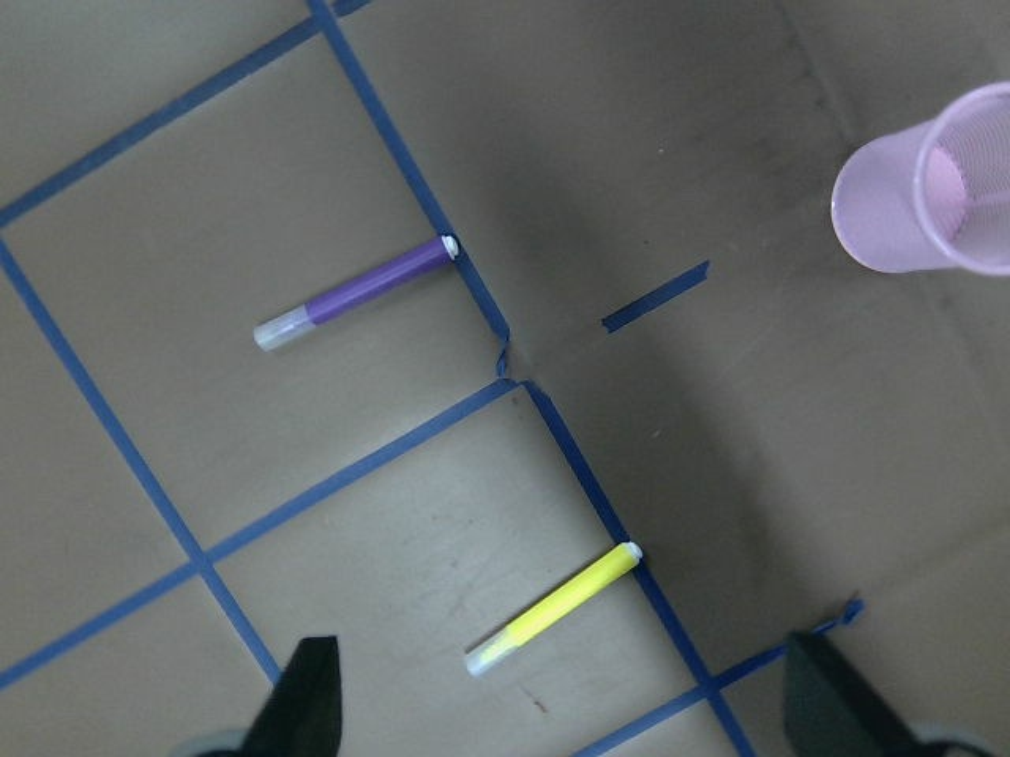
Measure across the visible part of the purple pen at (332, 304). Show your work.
True span ≈ 13.6 cm
Edge pixels: (258, 341), (456, 243)
Span in the image = √((456 - 258)² + (341 - 243)²) = 221 px
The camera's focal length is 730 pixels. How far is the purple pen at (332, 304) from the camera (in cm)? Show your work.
Distance = focal length · true span / span in the image = 730 · 13.6 / 221 = 44.9 cm
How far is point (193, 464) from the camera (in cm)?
45.6
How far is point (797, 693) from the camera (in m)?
0.140
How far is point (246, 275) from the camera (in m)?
0.444
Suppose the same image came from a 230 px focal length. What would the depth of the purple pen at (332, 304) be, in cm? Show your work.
Distance = focal length · true span / span in the image = 230 · 13.6 / 221 = 14.2 cm
